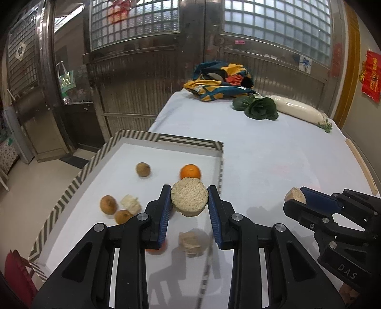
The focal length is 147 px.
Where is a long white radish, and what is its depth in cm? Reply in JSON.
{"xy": [297, 112], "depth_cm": 44.9}
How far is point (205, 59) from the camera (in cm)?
60.4
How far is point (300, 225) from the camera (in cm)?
16.4
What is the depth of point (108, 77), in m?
0.768
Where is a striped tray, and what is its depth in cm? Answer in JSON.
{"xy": [71, 188], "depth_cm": 17.6}
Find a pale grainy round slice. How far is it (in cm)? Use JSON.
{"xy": [190, 200], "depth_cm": 10.3}
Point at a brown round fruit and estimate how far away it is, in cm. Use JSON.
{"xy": [143, 169], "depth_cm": 23.3}
